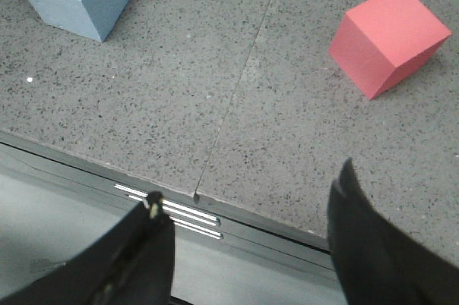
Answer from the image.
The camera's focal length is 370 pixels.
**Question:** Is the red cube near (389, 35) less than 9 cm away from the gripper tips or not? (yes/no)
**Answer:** No.

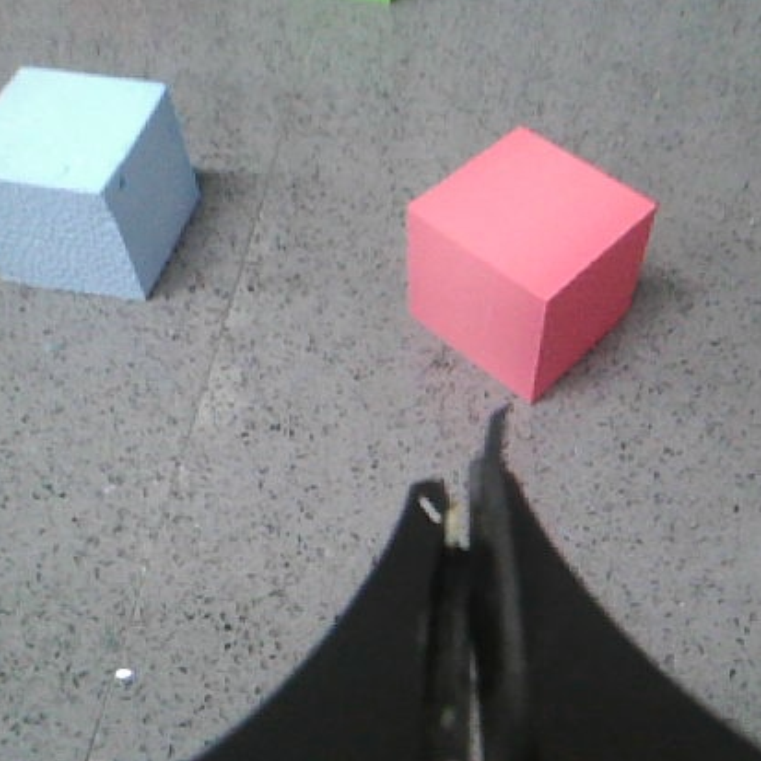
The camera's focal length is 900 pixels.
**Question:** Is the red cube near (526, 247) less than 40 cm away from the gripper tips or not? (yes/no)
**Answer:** Yes.

